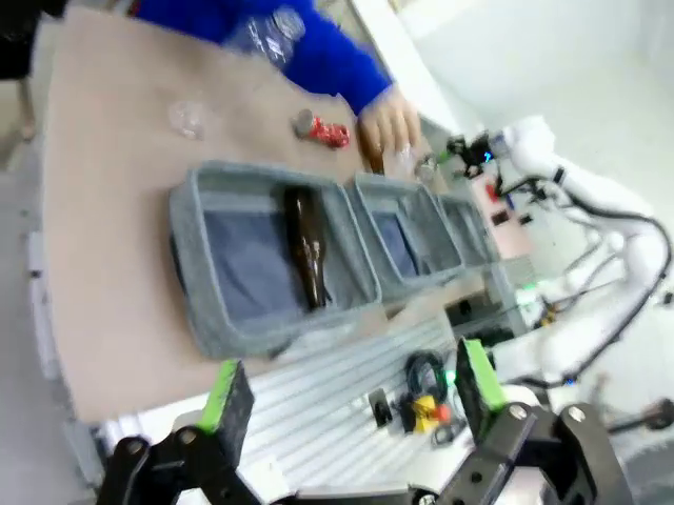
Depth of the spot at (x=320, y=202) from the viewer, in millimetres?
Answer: 629 millimetres
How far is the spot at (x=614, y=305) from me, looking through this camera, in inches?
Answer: 31.0 inches
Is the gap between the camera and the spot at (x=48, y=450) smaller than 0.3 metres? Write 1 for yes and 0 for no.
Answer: 0
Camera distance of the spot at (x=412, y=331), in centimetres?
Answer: 103.2 centimetres
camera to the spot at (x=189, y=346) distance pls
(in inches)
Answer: 16.1 inches
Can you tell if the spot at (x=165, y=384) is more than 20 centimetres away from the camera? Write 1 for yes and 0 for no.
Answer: 1
